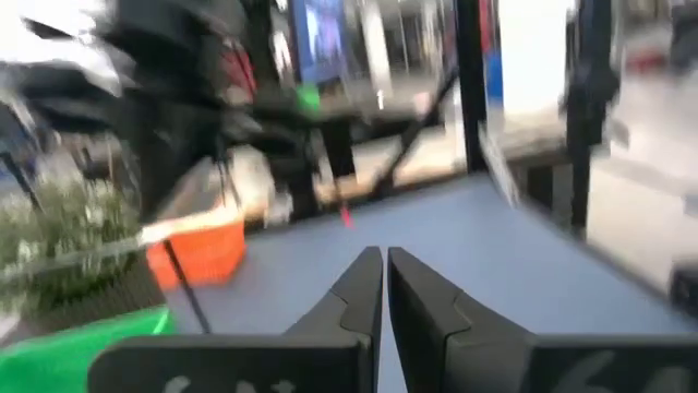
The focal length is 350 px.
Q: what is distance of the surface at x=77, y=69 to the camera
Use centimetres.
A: Roughly 22 centimetres.
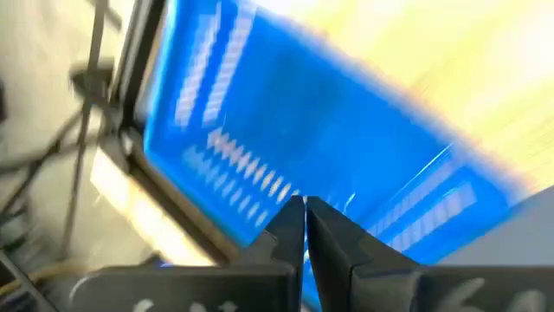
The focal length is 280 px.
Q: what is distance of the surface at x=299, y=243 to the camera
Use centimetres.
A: Roughly 7 centimetres.
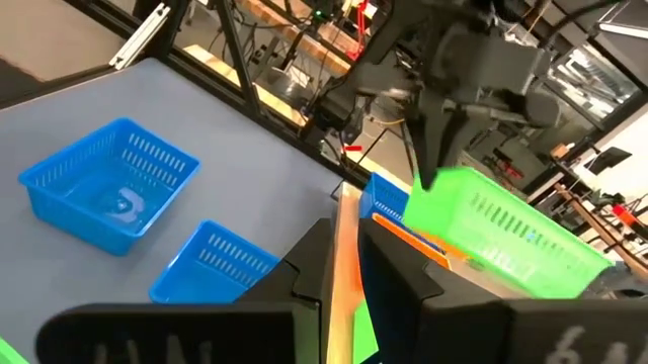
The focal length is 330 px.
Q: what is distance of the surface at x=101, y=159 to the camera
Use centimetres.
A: Roughly 40 centimetres.
